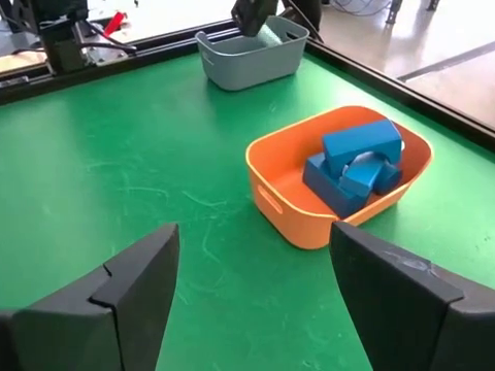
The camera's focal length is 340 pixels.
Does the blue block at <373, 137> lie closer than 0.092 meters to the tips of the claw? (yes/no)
no
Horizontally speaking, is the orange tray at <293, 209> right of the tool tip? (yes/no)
yes
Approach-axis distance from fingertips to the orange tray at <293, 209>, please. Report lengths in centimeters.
12.6 centimeters
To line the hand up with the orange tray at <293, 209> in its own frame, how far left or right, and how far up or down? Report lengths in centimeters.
right 3.4 centimeters, down 4.8 centimeters
